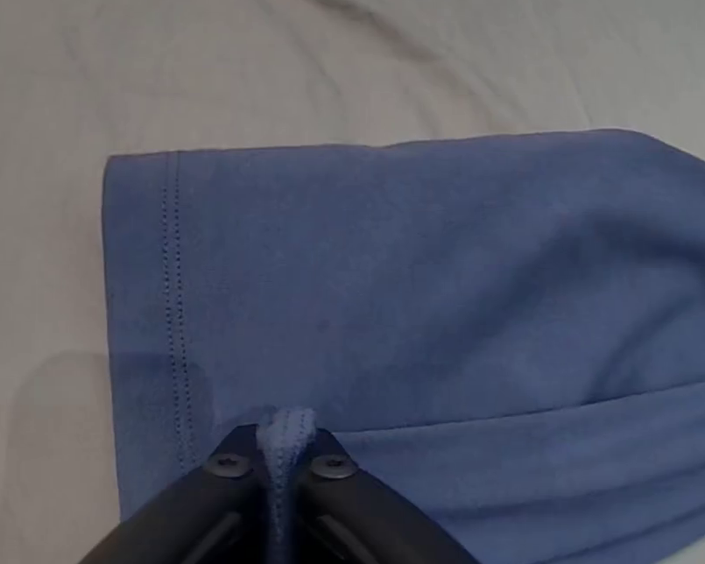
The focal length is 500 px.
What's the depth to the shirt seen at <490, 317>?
0.159 m
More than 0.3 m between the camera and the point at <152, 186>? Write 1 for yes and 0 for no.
0
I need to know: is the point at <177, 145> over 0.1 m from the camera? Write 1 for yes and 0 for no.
1
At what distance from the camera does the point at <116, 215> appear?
0.136 m
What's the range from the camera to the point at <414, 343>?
0.150 m
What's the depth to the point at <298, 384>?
0.138 m
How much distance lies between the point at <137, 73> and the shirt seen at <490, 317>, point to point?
0.146 m
